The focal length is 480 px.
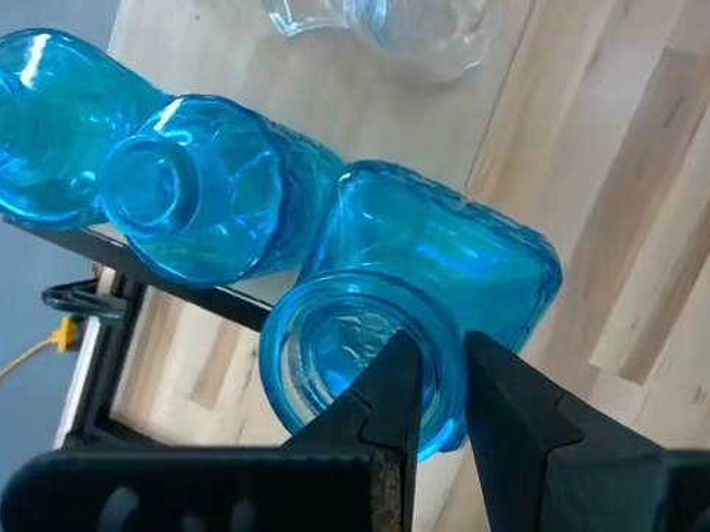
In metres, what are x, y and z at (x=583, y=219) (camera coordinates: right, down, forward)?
(0.168, -0.034, 0.337)

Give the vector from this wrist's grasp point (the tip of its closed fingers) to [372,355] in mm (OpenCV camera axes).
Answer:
(-17, 0, 2)

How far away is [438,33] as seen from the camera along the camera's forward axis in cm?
21.4

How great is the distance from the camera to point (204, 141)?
0.145 metres

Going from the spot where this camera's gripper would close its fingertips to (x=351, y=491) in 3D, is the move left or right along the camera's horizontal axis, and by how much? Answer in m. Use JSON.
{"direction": "left", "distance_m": 0.022}

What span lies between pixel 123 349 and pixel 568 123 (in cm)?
41.7

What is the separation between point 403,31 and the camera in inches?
8.49

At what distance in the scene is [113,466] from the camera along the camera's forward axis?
0.119 feet

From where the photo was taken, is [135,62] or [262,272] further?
[135,62]

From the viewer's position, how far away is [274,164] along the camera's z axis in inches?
6.09

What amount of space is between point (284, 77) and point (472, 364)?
0.620 ft

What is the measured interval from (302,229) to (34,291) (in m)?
1.629

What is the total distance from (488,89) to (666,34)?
20.3 cm

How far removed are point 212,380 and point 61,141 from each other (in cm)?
29.6

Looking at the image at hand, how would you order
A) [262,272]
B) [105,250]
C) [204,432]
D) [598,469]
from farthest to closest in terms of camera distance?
1. [204,432]
2. [105,250]
3. [262,272]
4. [598,469]

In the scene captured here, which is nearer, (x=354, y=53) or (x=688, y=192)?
(x=354, y=53)

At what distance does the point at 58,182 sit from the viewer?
0.576 ft

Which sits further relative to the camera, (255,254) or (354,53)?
(354,53)

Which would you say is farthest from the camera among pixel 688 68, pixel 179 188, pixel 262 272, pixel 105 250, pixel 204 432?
pixel 204 432

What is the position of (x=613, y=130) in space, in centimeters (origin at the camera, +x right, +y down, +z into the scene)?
(18.5, -9.8, 32.6)

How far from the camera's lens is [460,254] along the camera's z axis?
0.117 meters

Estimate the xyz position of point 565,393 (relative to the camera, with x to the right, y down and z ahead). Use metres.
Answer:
(0.033, 0.020, 0.071)

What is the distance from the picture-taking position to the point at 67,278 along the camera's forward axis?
1.477 meters

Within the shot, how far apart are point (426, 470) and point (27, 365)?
157.0cm

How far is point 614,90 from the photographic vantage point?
324mm

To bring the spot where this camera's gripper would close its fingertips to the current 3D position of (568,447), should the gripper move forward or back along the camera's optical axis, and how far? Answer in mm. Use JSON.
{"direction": "back", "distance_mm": 50}

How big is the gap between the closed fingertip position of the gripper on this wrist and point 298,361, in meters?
0.036
